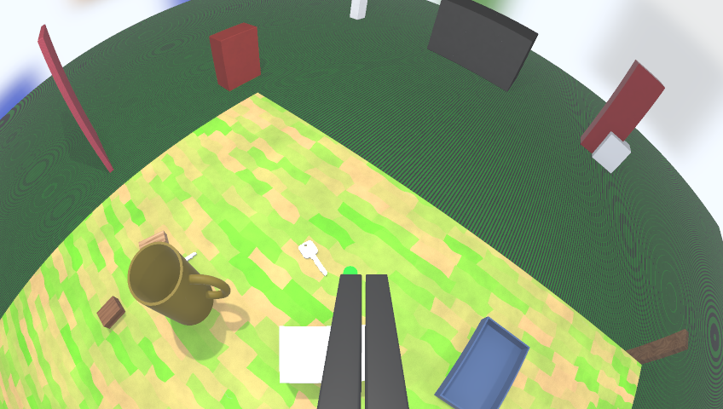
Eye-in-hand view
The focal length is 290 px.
Prompt: the cap at 349,270 further than 100mm from cam
(Y/N)
Response: Y

Prompt: depth of the block at 154,238
Response: around 329mm

Prompt: Now find how far the mug at 162,278 is from the tray at 484,369.
Response: around 418mm

Prompt: How far do you reckon the cap at 349,270 is from the block at 154,238?
Response: around 278mm

Prompt: Estimate the real-world distance between the key at 311,254 and the point at 473,38.
Response: around 2548mm

Prompt: The mug at 162,278: more than 400mm from the lens or not? (Y/N)
Response: N

